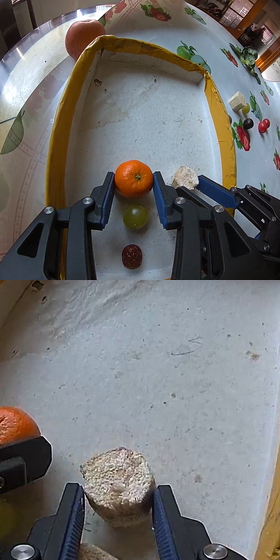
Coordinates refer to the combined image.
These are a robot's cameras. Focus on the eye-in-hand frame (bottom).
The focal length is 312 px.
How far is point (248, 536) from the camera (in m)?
0.117
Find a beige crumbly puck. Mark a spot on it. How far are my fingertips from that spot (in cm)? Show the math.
Where the fingertips would meet: at (119, 499), depth: about 12.9 cm
Beige crumbly puck: at (119, 485), depth: about 12.2 cm
Ahead = object depth - fingertip depth = 12.2 - 12.9 = -0.7 cm
Right of the fingertips: about 0.0 cm
Down from the fingertips: about -0.8 cm
Total distance = sqrt(ahead^2 + right^2 + down^2) = sqrt((-0.7)^2 + 0.0^2 + (-0.8)^2) = 1.1 cm
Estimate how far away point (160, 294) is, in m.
0.185
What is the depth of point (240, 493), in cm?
12.6
